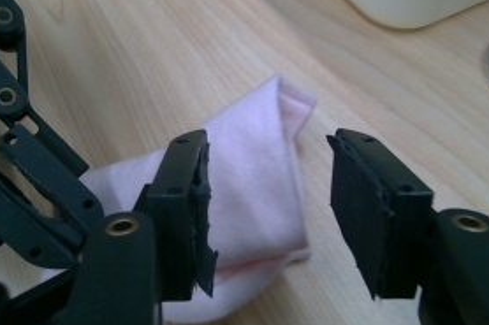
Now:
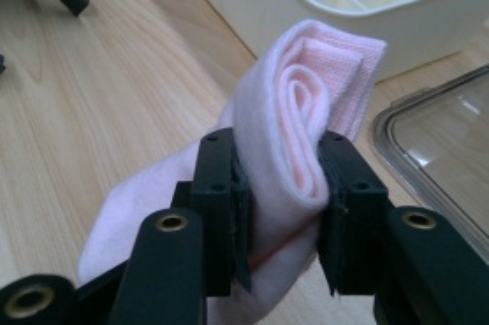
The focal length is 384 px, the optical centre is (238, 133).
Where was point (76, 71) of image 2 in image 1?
[104, 6]
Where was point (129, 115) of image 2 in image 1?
[173, 55]
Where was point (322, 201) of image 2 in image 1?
moved
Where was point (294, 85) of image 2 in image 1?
moved
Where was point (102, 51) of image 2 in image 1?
out of view
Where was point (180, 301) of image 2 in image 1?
on the gripper
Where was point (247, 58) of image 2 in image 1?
out of view
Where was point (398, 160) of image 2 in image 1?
out of view
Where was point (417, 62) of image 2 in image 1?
out of view
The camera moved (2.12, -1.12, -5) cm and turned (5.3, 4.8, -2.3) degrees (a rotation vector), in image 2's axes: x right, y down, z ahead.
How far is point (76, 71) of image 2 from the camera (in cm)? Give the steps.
Same point in image 1: (104, 6)
Lens distortion: small
Corrected for the turn = (104, 6) rotated by (-5.3, -4.8, 2.3) degrees = (76, 35)
Shift in y = 35 - 71 = -36 px
Pixels from centre = 35 - 133 = -98 px
Depth = (focal length * move down - pixels from centre * move ahead) / shift = (384 * (-1.12) - (-98) * (-5)) / (-36) = (-430.08 - 490) / (-36) = -920.08 / (-36) = 25.6 cm
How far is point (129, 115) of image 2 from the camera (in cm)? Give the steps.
Same point in image 1: (173, 55)
Lens distortion: small
Corrected for the turn = (173, 55) rotated by (-5.3, -4.8, 2.3) degrees = (143, 87)
Shift in y = 87 - 115 = -28 px
Pixels from centre = 87 - 133 = -46 px
Depth = (focal length * move down - pixels from centre * move ahead) / shift = (384 * (-1.12) - (-46) * (-5)) / (-28) = (-430.08 - 230) / (-28) = -660.08 / (-28) = 23.6 cm
